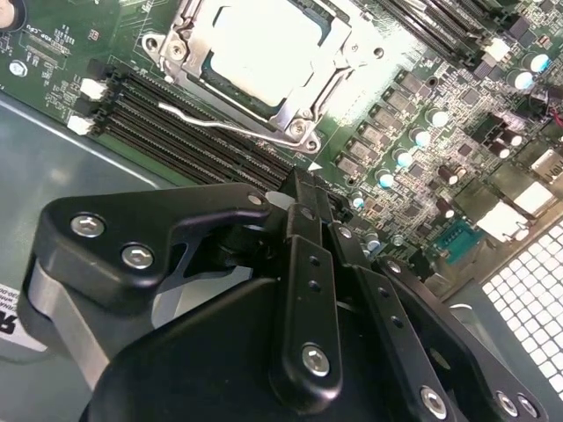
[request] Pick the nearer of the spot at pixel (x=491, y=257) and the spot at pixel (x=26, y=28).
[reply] the spot at pixel (x=26, y=28)
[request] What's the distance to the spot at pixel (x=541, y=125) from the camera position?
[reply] 18.2 cm
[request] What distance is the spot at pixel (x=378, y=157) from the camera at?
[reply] 19.4 cm
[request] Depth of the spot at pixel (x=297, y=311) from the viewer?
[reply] 7.2 cm
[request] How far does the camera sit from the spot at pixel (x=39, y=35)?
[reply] 16.5 cm
